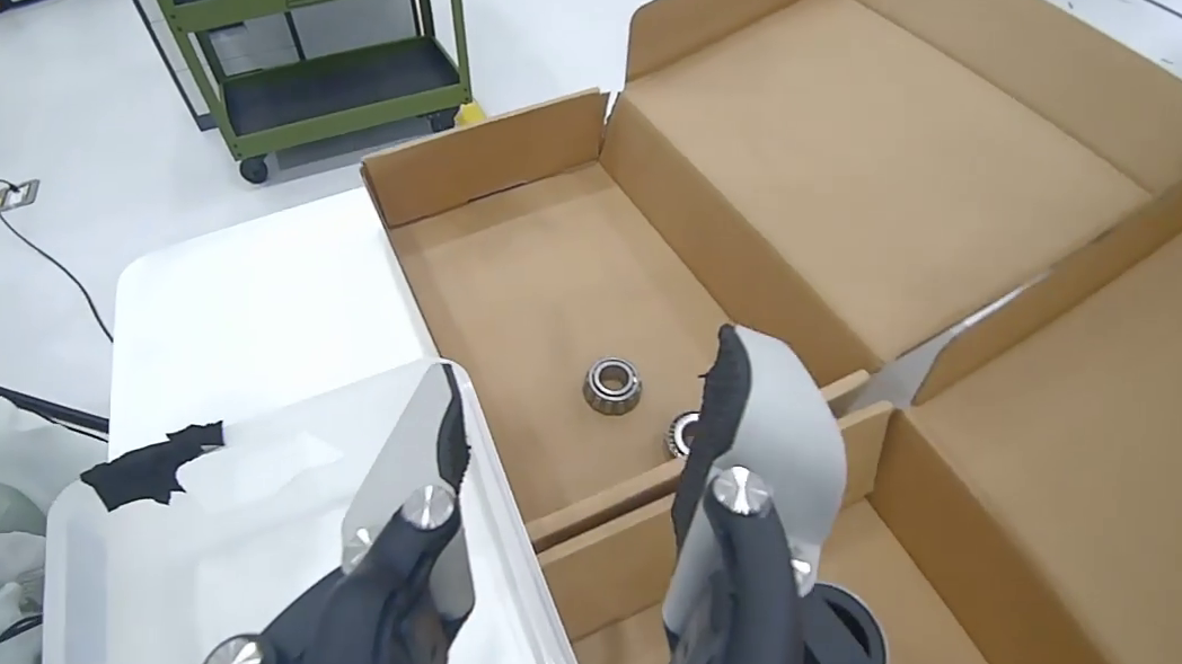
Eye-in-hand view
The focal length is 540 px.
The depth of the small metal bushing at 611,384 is 36.2 cm.
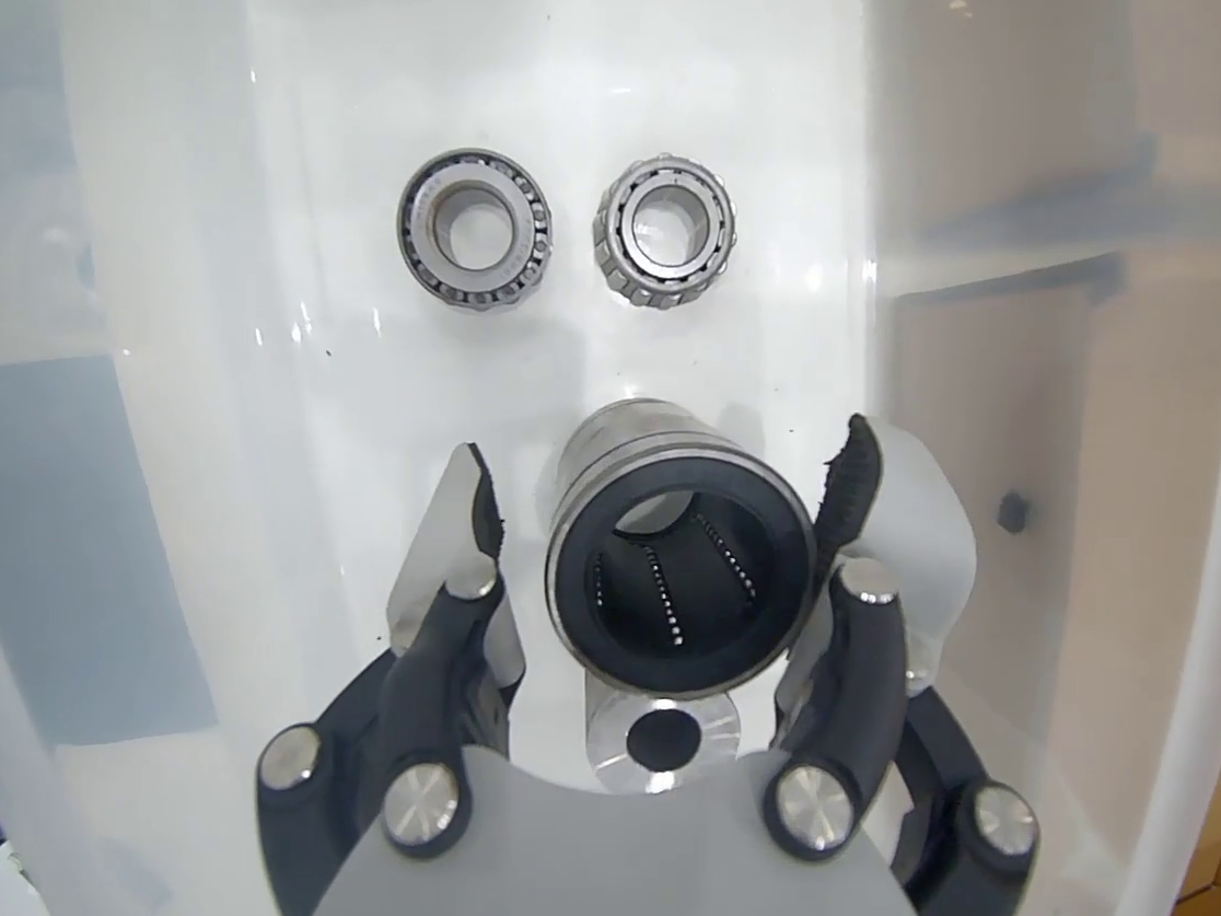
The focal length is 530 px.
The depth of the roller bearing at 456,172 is 12.6 cm.
